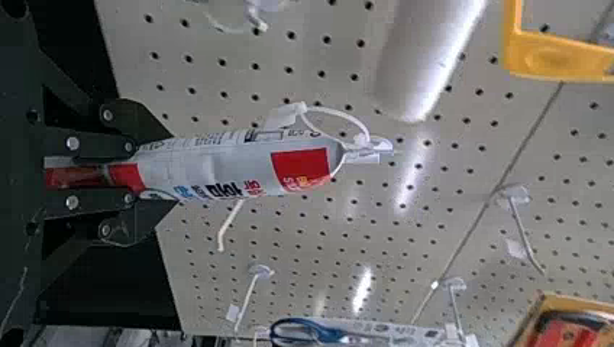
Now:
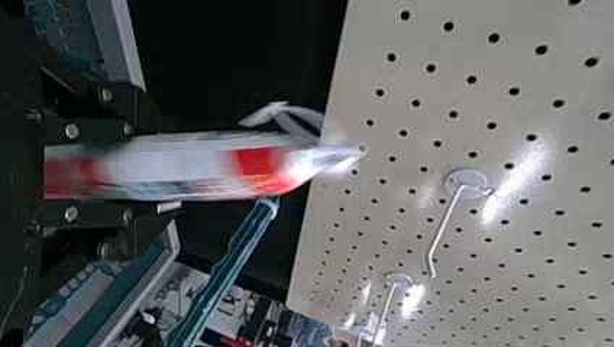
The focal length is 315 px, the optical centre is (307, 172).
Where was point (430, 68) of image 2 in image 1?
[193, 91]
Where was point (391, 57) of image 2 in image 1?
[161, 87]
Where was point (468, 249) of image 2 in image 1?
[293, 227]
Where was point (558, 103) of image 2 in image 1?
[286, 100]
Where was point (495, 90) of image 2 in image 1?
[243, 99]
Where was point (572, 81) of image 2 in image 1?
[286, 84]
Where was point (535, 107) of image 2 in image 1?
[274, 106]
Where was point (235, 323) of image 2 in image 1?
out of view
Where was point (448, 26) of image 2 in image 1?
[189, 59]
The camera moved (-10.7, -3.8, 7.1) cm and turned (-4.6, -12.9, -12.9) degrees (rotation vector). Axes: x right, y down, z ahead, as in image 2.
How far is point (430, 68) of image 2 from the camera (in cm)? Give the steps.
Same point in image 1: (193, 91)
Lens distortion: small
Corrected for the turn = (193, 91) rotated by (4.6, 12.9, 12.9) degrees = (289, 53)
Shift in x = 289 - 430 = -141 px
Pixels from centre = 289 - 307 = -18 px
Depth = (focal length * move right - pixels from centre * move ahead) / shift = (315 * (-10.7) - (-18) * 7.1) / (-141) = (-3370.5 - (-127.8)) / (-141) = -3242.7 / (-141) = 23.0 cm
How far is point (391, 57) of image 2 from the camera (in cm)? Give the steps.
Same point in image 1: (161, 87)
Lens distortion: small
Corrected for the turn = (161, 87) rotated by (4.6, 12.9, 12.9) degrees = (261, 44)
Shift in x = 261 - 391 = -130 px
Pixels from centre = 261 - 307 = -46 px
Depth = (focal length * move right - pixels from centre * move ahead) / shift = (315 * (-10.7) - (-46) * 7.1) / (-130) = (-3370.5 - (-326.6)) / (-130) = -3043.9 / (-130) = 23.4 cm
